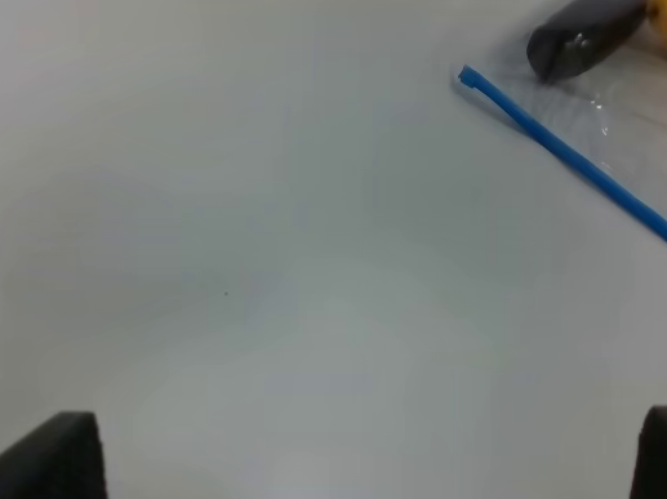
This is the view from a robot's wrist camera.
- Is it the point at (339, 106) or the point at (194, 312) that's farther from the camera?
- The point at (339, 106).
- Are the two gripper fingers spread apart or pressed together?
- The gripper fingers are spread apart.
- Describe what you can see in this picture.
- A pale, mostly empty surface has a clear plastic bag with a blue strip along its edge at the upper right, with a shiny dark item and something orange-yellow by it, and black gripper fingers show at the bottom corners.
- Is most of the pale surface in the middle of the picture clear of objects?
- Yes, it's mostly clear.
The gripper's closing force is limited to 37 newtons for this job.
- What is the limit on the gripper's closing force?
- The closing force is limited to 37 newtons.
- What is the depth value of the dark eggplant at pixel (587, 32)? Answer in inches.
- 19.8in.
